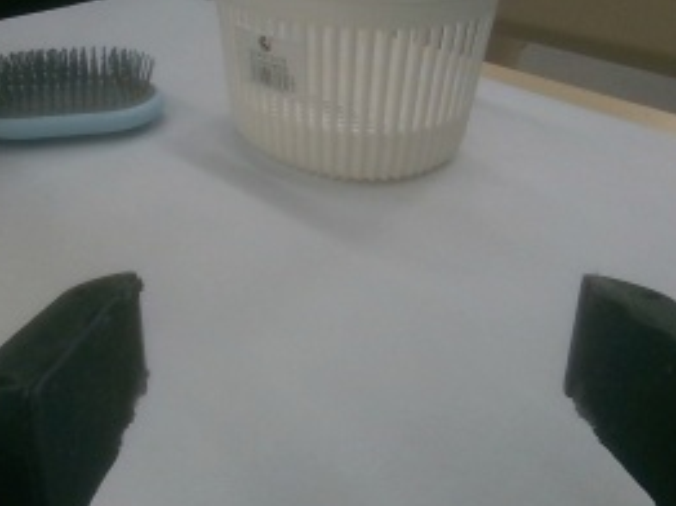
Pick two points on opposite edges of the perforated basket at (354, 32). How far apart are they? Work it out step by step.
Physical size ≈ 13.7 cm
Edges: (225, 68), (478, 68)
Size in the image = 478 − 225 = 253 px
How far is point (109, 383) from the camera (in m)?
0.078
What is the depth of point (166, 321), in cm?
22.6
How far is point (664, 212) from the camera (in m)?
0.298
